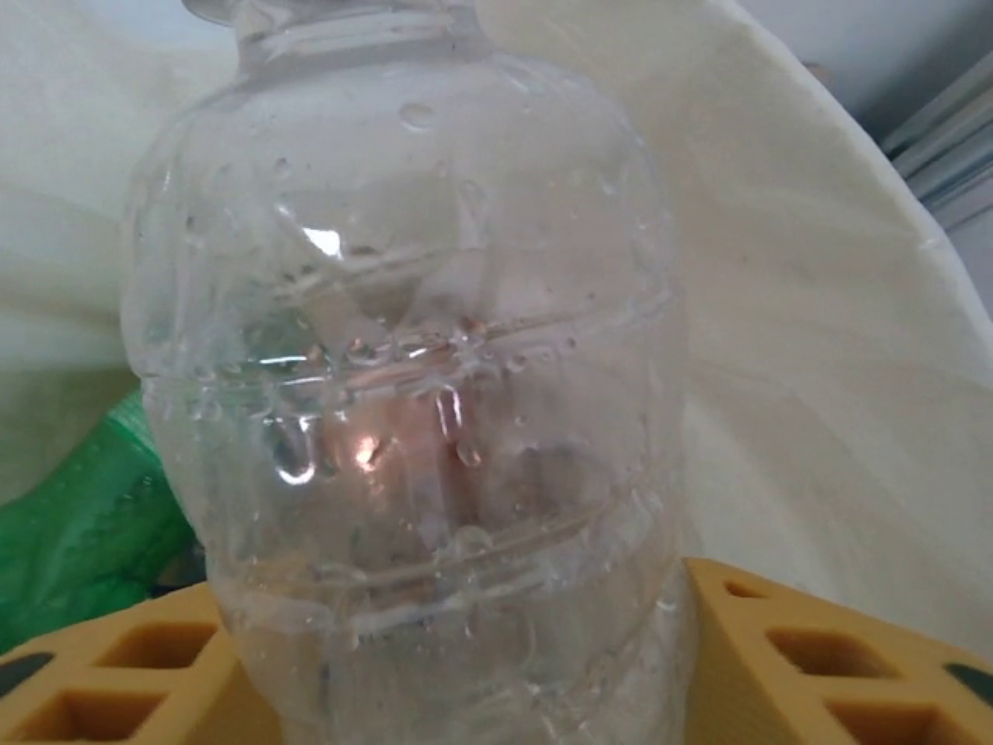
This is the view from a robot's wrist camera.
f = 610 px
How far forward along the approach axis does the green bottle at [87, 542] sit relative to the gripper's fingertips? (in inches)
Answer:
The green bottle at [87, 542] is 3.0 in ahead.
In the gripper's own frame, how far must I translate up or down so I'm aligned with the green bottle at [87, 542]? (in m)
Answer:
Go 0.064 m down.
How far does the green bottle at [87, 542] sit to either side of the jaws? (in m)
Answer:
0.131 m left, approximately.
